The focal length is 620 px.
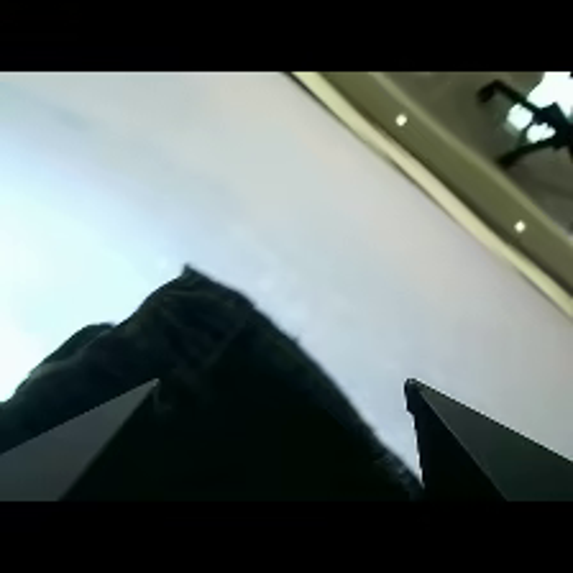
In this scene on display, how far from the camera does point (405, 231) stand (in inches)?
20.89

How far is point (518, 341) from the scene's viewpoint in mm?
535

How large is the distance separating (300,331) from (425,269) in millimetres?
161

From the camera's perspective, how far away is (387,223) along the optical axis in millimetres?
522

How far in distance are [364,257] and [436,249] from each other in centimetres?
9.2

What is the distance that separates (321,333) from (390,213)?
16.4 centimetres

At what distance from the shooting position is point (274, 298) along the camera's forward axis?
0.41 meters

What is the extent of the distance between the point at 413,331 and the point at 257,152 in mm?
185

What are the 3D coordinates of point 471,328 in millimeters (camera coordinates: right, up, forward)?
(168, -27, 510)

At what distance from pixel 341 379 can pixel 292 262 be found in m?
0.09

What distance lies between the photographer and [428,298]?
50.0cm

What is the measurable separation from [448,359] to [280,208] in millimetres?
174

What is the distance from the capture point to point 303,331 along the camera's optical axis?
412 millimetres

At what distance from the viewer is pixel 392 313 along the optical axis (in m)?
0.47

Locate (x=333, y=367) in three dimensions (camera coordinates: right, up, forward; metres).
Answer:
(0.043, -0.047, 0.410)

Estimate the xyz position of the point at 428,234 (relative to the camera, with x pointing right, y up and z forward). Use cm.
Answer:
(14.2, 5.5, 54.7)

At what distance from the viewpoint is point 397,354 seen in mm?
448

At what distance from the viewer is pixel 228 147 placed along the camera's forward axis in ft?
1.54
